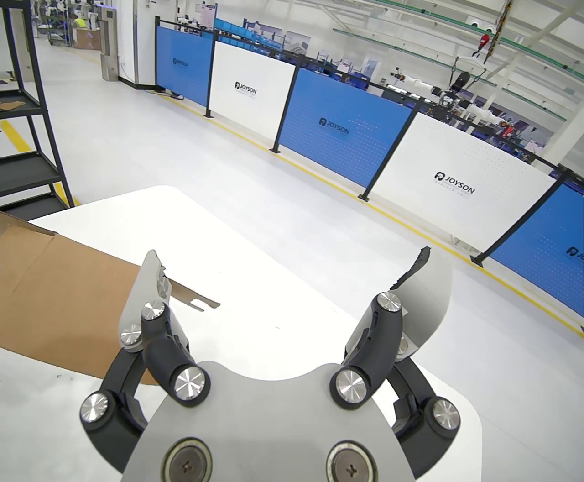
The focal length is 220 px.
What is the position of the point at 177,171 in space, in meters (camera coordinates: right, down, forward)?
(-0.946, -0.613, 2.021)

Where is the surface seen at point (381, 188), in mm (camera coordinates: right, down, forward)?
(1221, -606, 2612)

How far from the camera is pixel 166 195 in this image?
0.660 metres

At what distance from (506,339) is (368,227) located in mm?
1379

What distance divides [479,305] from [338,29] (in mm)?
4855

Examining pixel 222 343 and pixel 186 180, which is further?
pixel 186 180

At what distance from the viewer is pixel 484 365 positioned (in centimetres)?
134.1

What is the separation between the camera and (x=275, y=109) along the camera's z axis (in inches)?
114.32

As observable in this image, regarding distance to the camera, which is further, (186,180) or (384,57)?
(384,57)

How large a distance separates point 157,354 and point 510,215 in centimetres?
310.8

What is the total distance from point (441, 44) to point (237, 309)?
5.163m

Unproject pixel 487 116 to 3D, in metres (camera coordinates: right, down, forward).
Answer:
(3.044, -1.805, 2.914)

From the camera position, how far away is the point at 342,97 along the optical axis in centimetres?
244.9

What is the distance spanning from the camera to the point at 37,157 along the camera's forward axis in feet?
3.445

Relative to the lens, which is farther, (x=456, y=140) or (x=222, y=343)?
(x=456, y=140)

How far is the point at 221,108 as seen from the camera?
3.301 meters

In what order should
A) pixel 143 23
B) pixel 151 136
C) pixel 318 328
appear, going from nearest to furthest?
1. pixel 318 328
2. pixel 151 136
3. pixel 143 23

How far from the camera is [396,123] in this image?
2273mm

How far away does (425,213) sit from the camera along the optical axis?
2473 millimetres

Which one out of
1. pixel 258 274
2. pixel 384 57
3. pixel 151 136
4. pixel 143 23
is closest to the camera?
pixel 258 274

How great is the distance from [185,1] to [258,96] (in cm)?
238.1

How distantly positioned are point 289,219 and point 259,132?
190.0 cm

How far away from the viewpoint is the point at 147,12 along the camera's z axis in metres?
2.951
